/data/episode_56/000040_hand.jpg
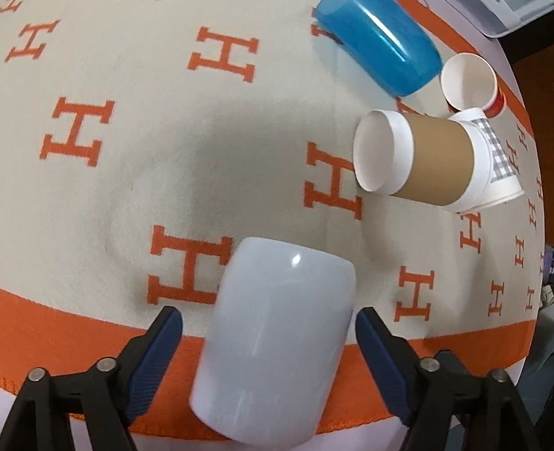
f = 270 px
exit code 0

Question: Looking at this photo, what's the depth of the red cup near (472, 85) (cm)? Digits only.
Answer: 21.4

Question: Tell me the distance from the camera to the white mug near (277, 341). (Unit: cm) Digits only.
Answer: 10.2

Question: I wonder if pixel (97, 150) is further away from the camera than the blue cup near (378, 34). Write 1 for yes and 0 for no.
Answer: 0

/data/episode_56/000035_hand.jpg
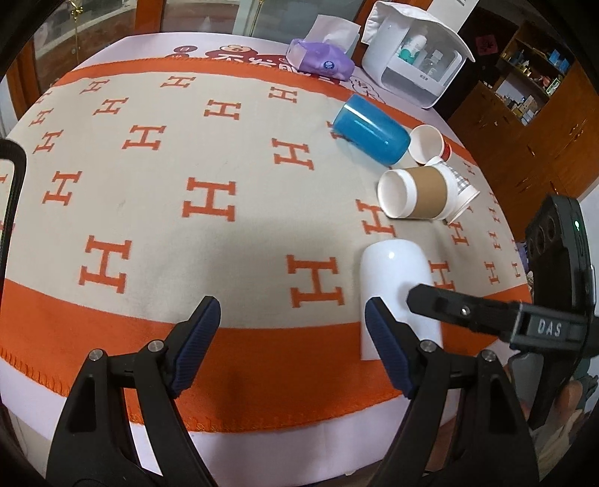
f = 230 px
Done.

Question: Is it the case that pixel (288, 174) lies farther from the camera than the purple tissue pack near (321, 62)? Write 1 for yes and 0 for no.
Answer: 0

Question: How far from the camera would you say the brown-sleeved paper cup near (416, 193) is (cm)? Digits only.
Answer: 21.8

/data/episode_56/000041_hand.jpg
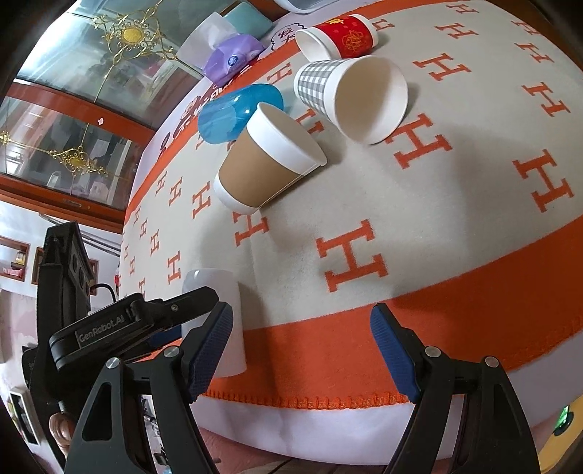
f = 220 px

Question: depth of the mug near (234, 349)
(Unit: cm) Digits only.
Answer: 16.5

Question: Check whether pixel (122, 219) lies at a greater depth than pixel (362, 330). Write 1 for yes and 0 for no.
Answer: 1

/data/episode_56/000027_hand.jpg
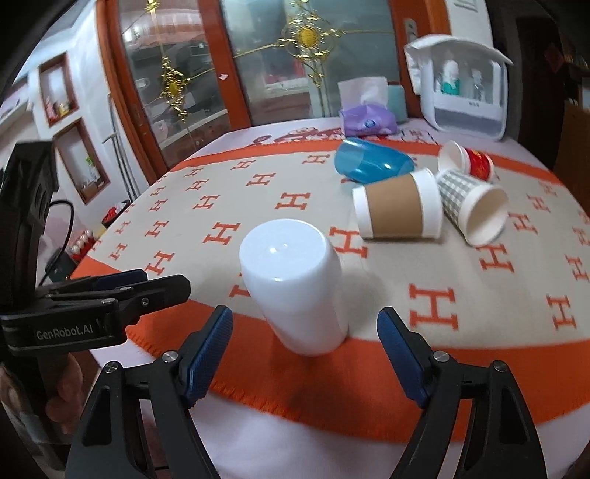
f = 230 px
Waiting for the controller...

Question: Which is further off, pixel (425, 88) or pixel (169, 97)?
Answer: pixel (169, 97)

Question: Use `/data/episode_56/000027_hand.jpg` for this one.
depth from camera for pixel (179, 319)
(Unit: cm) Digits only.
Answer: 21.4

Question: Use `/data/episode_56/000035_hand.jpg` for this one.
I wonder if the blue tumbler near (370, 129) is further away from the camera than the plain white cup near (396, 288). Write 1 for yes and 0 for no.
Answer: 1

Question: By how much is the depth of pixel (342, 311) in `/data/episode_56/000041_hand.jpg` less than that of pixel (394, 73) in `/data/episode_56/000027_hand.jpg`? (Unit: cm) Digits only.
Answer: 40.2

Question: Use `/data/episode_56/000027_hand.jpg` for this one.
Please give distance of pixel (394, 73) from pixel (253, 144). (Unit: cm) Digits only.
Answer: 56.5

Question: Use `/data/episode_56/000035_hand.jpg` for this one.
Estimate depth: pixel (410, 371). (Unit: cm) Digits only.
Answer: 6.4

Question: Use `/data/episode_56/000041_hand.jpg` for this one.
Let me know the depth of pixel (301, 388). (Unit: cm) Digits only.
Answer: 16.4

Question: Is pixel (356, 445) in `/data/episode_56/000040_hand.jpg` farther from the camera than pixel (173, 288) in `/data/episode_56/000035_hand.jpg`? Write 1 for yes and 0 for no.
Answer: 1

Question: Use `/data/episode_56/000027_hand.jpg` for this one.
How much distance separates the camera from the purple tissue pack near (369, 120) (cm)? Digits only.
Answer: 47.7

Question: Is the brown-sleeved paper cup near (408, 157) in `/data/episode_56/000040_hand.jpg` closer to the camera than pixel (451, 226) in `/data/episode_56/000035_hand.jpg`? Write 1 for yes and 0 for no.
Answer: 1

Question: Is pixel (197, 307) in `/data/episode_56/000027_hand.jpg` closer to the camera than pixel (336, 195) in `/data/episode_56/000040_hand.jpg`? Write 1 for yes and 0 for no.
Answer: 0

